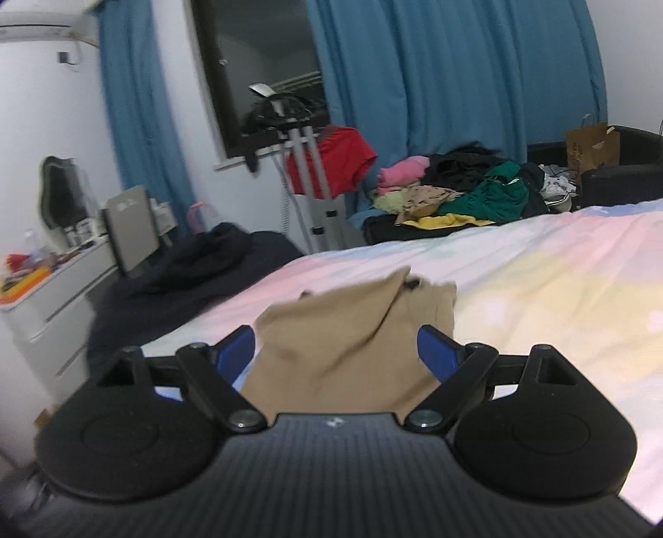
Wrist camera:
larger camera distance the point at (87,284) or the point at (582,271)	the point at (87,284)
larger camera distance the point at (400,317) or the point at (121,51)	the point at (121,51)
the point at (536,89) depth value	46.4 inches
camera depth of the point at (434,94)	50.6 inches
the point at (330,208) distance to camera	51.6 inches
